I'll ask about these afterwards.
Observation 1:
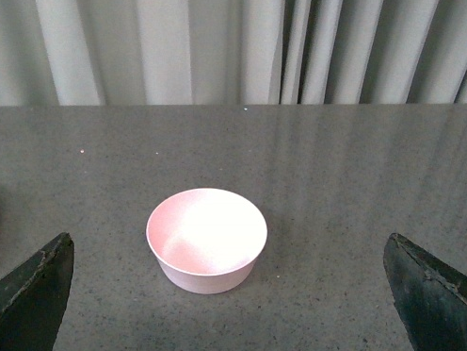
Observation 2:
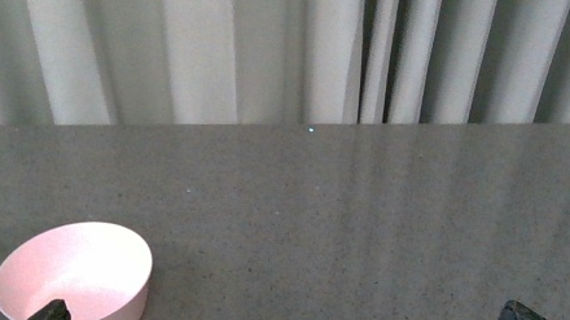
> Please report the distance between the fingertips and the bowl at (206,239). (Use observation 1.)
Close to 13.0 inches.
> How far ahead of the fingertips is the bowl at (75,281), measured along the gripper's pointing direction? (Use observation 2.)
10.7 inches from the fingertips.
